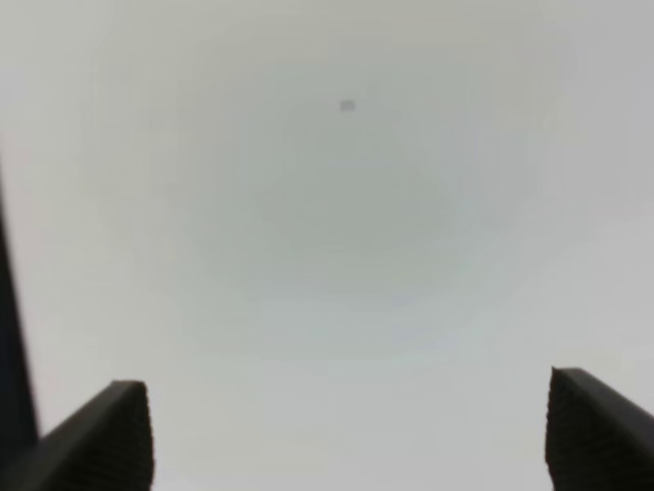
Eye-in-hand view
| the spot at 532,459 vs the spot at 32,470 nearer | the spot at 32,470 |
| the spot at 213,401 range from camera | 10.7 inches |
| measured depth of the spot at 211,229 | 10.4 inches |
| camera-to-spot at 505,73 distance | 10.0 inches |
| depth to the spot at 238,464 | 10.7 inches |
